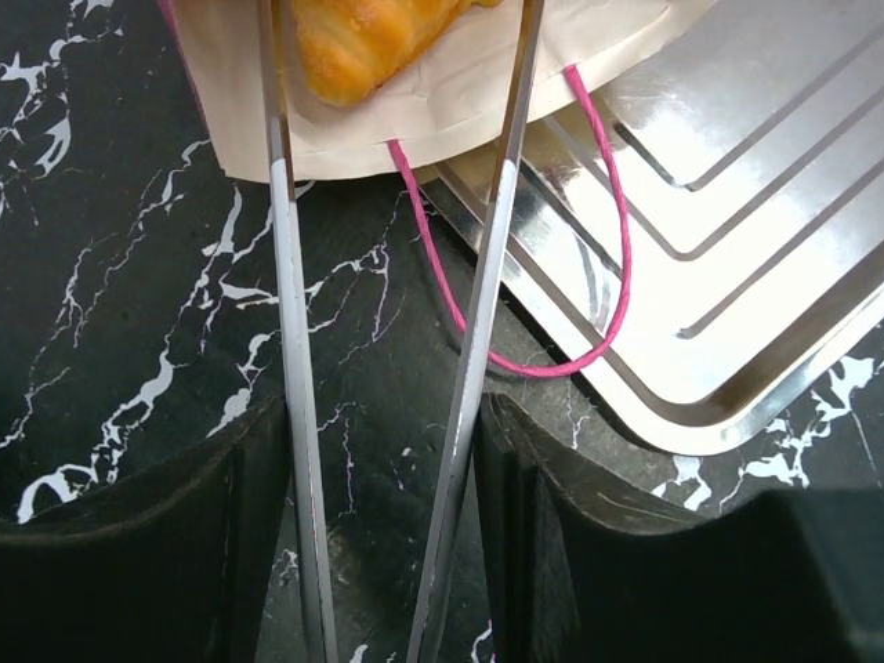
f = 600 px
Robot, is the polished steel tray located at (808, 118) under 10 centimeters from your finger tips?

no

How much farther forward along the approach axis is the paper bag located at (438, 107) than the fingertips?

13.3 centimeters

What is the remaining forward travel for the fingers to reach the golden croissant?

11.5 centimeters

How much do the fingers need to go left or right to get in line with the paper bag?

1.9 centimeters to the right

Looking at the image, how far left or right of the fingertips is the golden croissant?

0.6 centimeters to the left

